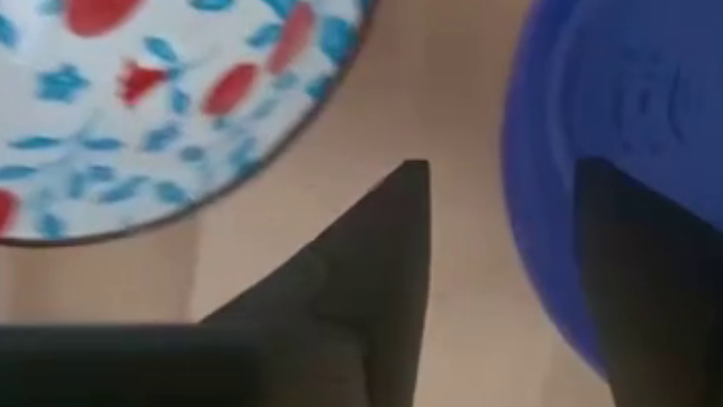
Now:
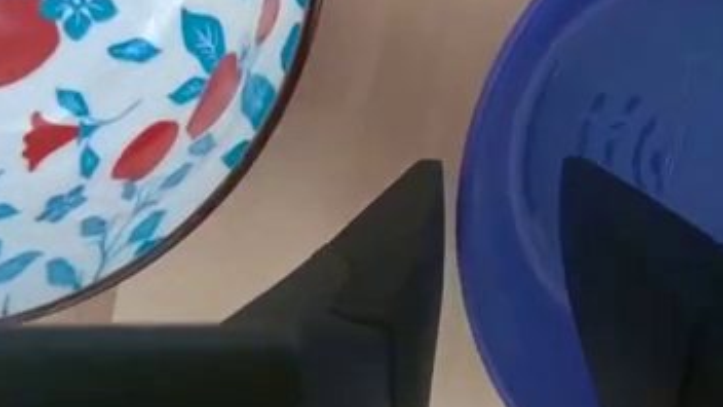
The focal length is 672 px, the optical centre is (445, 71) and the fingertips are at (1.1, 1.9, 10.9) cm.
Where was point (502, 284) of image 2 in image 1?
[545, 215]
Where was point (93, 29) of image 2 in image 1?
out of view
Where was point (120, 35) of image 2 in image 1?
out of view
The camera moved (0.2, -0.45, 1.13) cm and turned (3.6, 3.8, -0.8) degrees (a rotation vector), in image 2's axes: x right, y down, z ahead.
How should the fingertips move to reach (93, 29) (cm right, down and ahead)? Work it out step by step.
In image 1: out of view, so can't triangulate
Estimated depth ≈ 13.5 cm
Right of the camera = (x - centre x) * depth / focal length = (93 - 445) * 13.5 / 672 = -7.1 cm
Down from the camera = (y - centre y) * depth / focal length = (29 - 71) * 13.5 / 672 = -0.8 cm
Offset = (right, down, depth) - fingertips = (-7.1, -0.8, 13.5) - (1.1, 1.9, 10.9) = (-8.2, -2.7, 2.6) cm
Would the fingertips close on that exact spot? no
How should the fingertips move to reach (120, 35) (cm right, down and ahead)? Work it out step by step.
In image 1: out of view, so can't triangulate
Estimated depth ≈ 13.6 cm
Right of the camera = (x - centre x) * depth / focal length = (120 - 445) * 13.6 / 672 = -6.6 cm
Down from the camera = (y - centre y) * depth / focal length = (35 - 71) * 13.6 / 672 = -0.7 cm
Offset = (right, down, depth) - fingertips = (-6.6, -0.7, 13.6) - (1.1, 1.9, 10.9) = (-7.7, -2.6, 2.7) cm
Would the fingertips close on that exact spot? no
